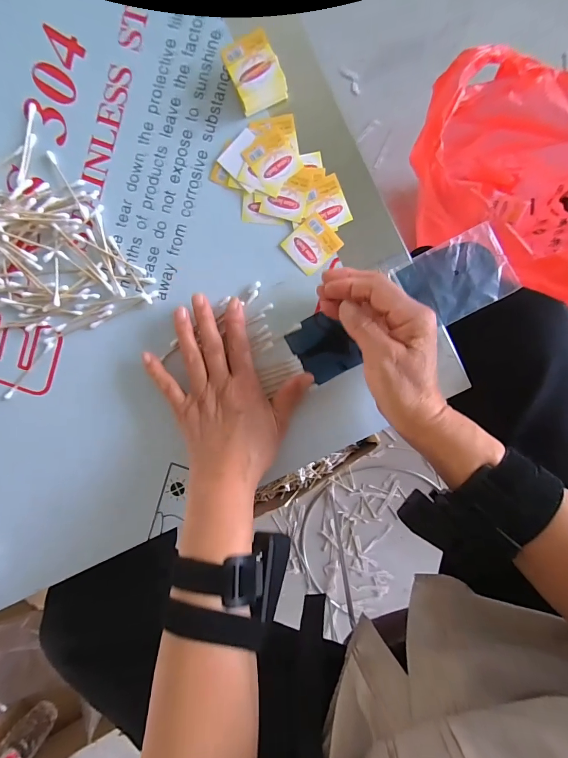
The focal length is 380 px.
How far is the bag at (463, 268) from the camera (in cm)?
33.7
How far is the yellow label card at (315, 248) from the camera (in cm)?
34.1
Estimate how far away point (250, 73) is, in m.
0.310
